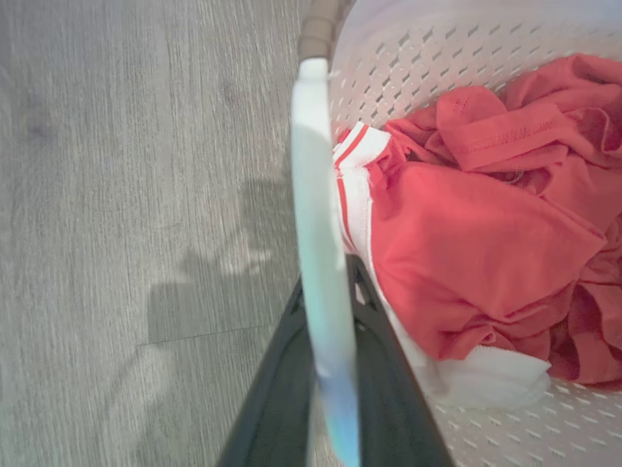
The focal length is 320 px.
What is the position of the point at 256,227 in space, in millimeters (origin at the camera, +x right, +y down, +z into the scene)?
(-41, -5, 252)

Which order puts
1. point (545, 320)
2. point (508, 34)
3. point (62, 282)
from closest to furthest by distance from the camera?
point (508, 34)
point (545, 320)
point (62, 282)

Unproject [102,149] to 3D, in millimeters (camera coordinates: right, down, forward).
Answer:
(-157, -64, 252)

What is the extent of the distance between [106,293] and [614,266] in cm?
36.2

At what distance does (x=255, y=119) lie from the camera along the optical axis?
0.852 feet

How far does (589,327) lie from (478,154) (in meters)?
0.130

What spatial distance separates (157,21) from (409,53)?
224mm

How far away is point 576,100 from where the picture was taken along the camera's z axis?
6.17 inches

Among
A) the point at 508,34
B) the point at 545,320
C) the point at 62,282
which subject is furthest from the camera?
the point at 62,282

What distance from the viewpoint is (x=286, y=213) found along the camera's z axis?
25.5 centimetres

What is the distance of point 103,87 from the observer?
257 millimetres

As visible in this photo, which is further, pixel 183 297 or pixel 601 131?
pixel 183 297

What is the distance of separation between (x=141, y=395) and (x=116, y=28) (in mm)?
285

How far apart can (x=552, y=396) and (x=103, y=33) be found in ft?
1.347

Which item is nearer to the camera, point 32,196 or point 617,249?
point 617,249

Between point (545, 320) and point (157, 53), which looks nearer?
point (545, 320)

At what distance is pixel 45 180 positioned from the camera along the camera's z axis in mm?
249

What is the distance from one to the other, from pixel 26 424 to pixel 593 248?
386 mm

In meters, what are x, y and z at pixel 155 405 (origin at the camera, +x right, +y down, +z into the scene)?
(-0.111, 0.123, 0.240)

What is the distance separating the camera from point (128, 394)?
0.788 feet

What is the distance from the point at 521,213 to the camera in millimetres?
161

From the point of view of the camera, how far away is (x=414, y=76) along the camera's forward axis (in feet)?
0.531

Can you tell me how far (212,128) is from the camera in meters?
0.258
